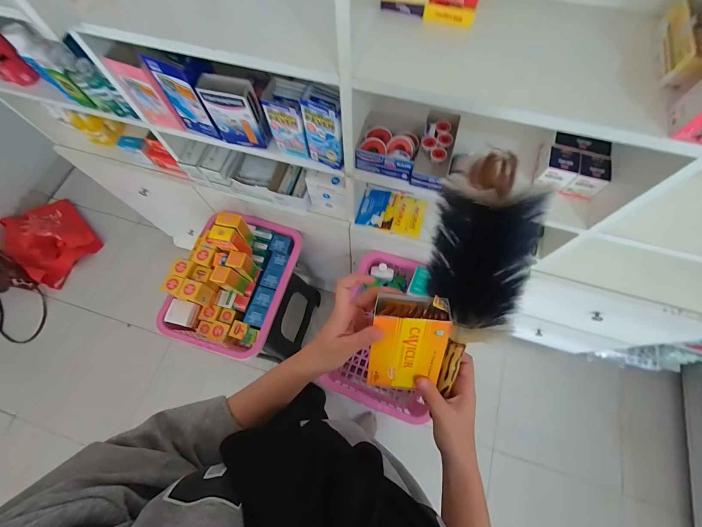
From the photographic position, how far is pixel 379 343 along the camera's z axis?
33.2 cm

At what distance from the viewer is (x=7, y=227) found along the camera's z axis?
1442mm

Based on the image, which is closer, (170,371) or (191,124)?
(191,124)

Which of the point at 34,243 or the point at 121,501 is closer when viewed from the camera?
the point at 121,501

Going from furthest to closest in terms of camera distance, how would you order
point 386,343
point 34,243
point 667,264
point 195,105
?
1. point 34,243
2. point 667,264
3. point 195,105
4. point 386,343

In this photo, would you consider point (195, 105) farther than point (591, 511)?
No

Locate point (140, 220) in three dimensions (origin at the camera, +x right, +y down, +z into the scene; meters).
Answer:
(-1.151, -0.236, 1.630)

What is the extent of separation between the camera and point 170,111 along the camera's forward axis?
2.083 feet

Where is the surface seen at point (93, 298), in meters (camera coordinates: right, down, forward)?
(-1.371, 0.188, 1.582)

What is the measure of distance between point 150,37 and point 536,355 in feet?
7.034

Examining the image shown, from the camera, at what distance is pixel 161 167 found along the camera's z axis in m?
0.906

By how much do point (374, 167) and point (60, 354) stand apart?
182.3 centimetres

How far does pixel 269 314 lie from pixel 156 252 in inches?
50.77

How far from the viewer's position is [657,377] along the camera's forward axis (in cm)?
126.8

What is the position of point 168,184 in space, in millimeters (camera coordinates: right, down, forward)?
(-823, -356, 1343)

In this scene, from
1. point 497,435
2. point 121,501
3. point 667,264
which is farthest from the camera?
point 497,435

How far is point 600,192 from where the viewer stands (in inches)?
22.50

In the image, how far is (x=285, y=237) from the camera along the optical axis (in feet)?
3.120

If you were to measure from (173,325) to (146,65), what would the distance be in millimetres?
632

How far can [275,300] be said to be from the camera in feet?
2.822

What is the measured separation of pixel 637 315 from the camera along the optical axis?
79.1 cm

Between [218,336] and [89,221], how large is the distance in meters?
1.219

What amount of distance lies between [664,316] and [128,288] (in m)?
2.257
